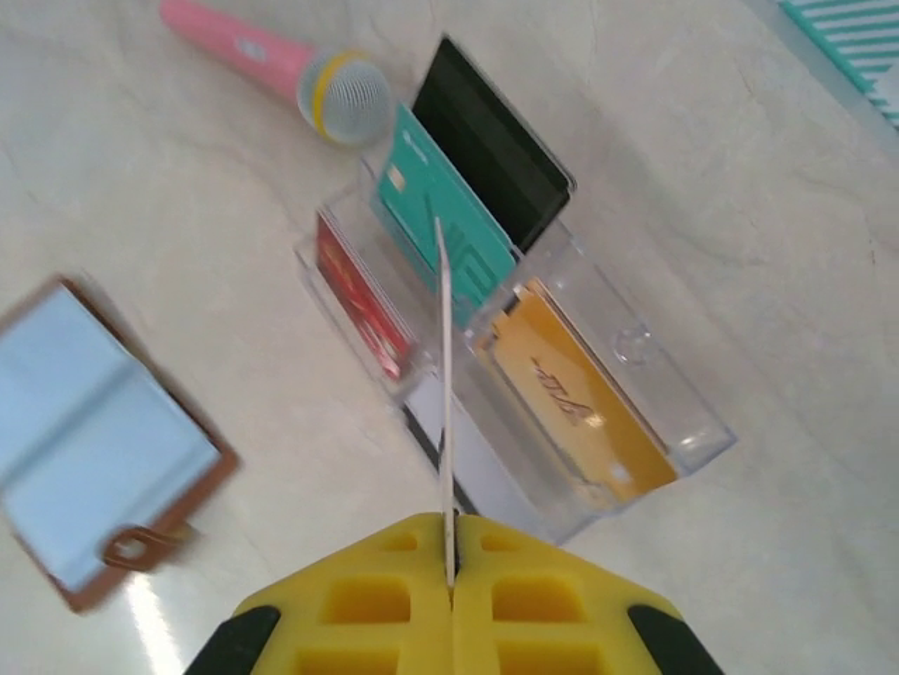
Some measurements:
Suppose something hits the orange card near (578, 395) on the side next to the red card near (363, 304). Does the orange card near (578, 395) move left or right in the image? right
Is the x-value of the red card near (363, 304) larger than that of the black card near (499, 141) in the image? no
